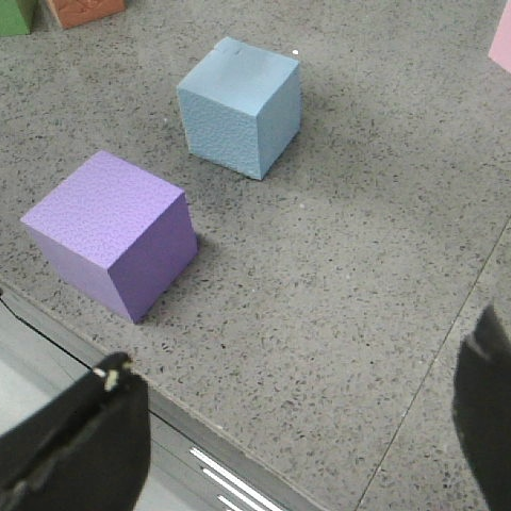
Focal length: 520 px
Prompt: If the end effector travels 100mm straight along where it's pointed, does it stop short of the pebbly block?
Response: Yes

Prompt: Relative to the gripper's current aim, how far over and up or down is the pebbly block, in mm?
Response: Left 34mm; up 39mm

